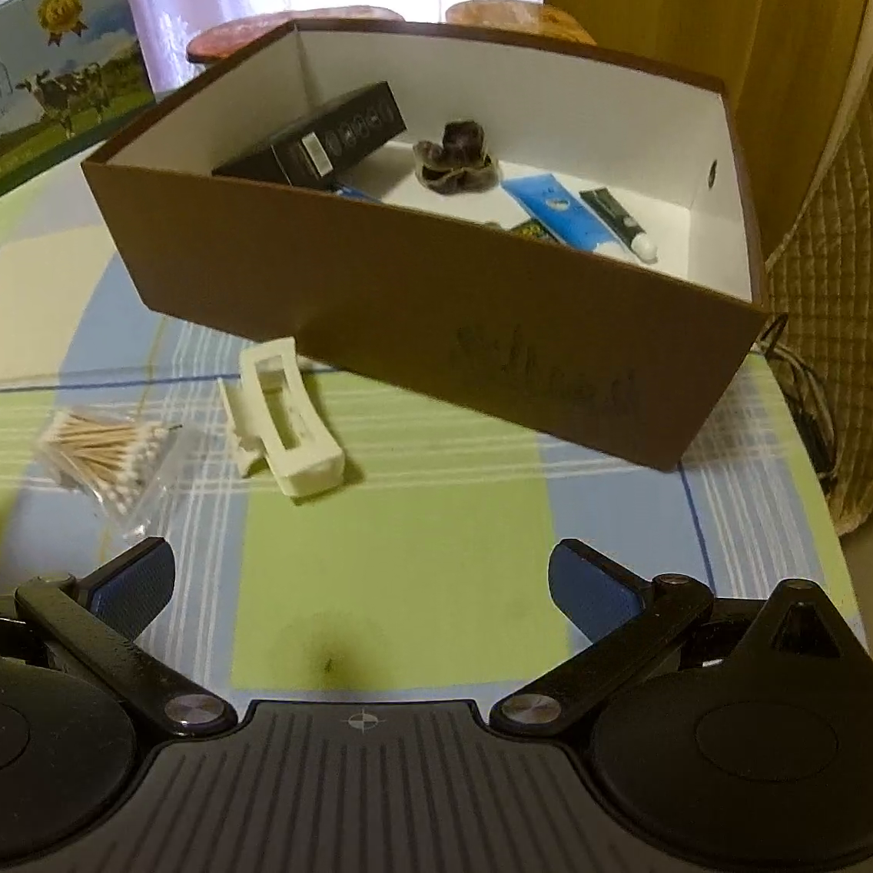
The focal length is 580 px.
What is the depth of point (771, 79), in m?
0.544
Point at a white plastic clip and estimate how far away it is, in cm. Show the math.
Position in the image: (306, 462)
Opposite edges: (233, 442), (313, 407)
Apparent size = √((313 - 233)² + (442 - 407)²) = 87 px
True size ≈ 4.3 cm
Depth = focal length · true size / apparent size = 580 · 4.3 / 87 = 28.7 cm
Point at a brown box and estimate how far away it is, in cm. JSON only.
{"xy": [604, 354], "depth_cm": 22.4}
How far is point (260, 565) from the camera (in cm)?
26.1
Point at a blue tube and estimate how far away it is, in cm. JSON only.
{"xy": [557, 208], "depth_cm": 37.2}
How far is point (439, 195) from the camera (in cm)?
40.9
